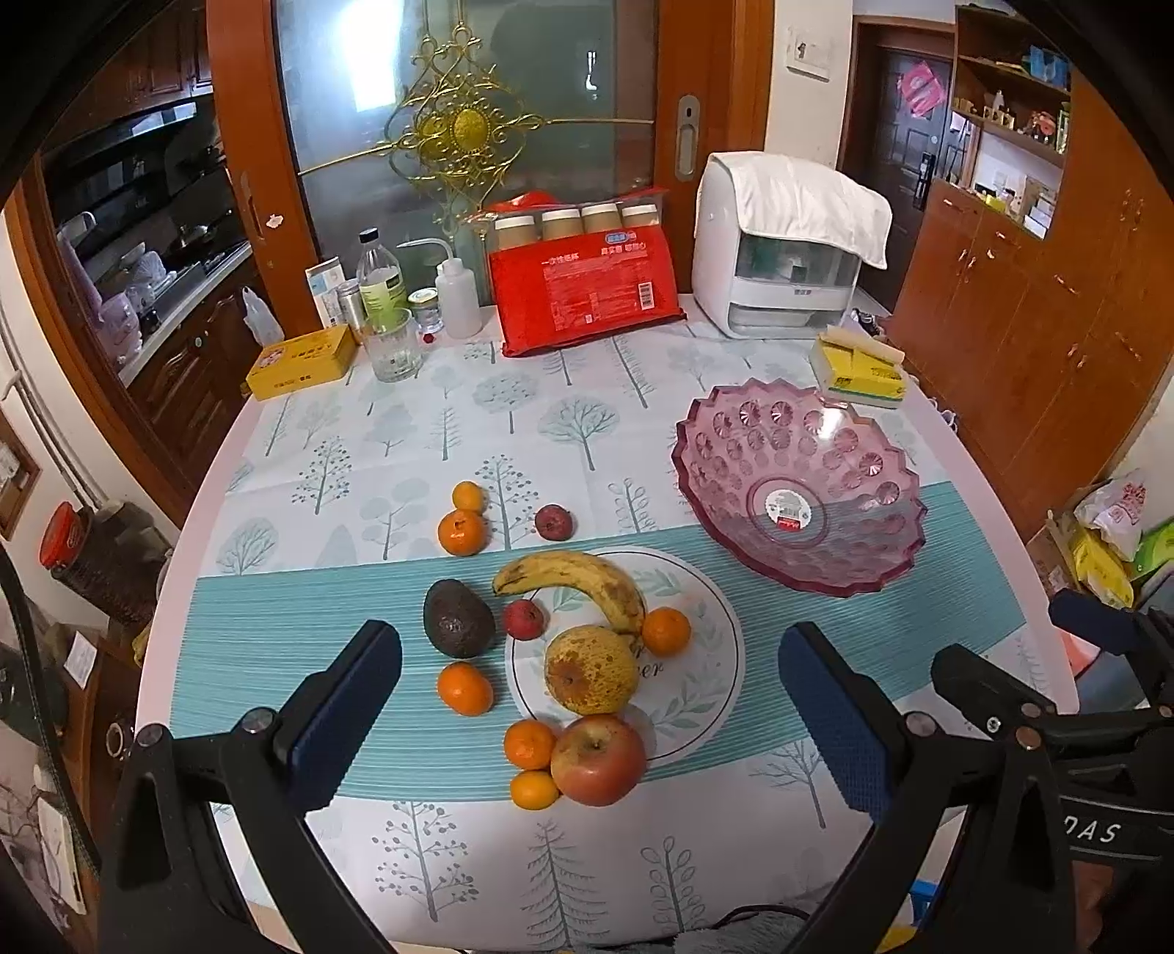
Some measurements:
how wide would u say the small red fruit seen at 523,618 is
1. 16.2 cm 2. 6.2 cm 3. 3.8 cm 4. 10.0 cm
3
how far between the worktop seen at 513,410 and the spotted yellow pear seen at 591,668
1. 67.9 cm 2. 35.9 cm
2
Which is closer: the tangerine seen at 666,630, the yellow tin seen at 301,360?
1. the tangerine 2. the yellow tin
1
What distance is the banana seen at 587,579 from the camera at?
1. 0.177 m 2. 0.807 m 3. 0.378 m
3
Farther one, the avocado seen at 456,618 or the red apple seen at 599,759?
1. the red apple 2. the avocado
2
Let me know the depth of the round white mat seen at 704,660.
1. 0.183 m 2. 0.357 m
2
